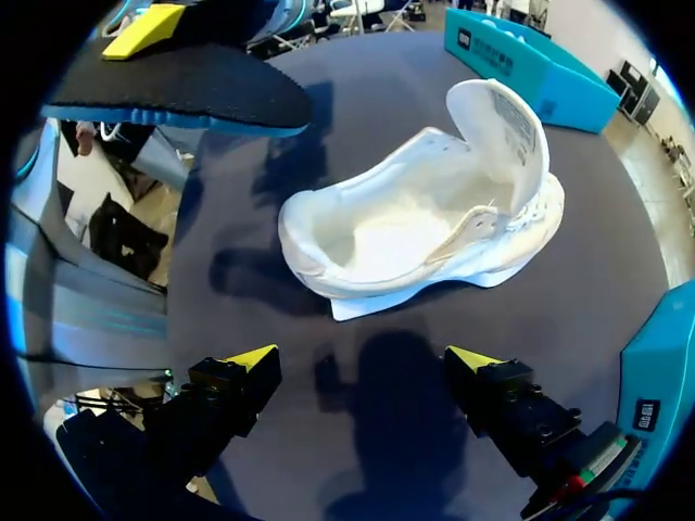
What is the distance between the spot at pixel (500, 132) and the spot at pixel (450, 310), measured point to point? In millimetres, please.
161 mm.

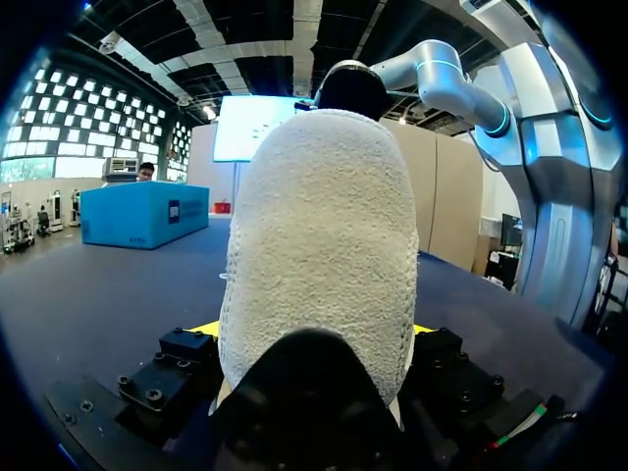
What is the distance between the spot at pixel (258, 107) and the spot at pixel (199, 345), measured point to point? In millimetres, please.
1931 mm.

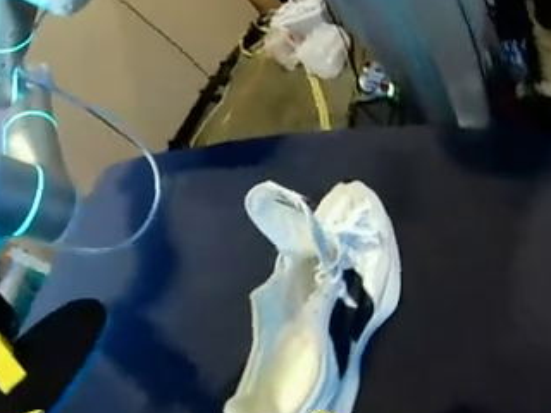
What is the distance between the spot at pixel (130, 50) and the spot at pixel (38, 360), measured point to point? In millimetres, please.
2407 mm.

